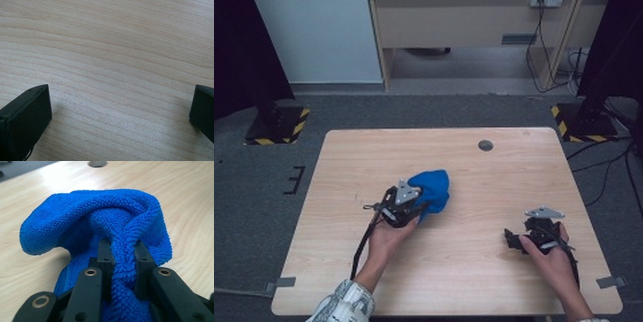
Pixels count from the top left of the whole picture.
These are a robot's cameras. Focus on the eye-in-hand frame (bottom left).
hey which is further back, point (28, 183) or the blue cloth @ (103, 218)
point (28, 183)
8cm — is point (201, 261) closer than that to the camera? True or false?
False
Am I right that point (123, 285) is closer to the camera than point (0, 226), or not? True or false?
True
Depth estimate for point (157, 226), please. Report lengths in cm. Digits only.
12.5
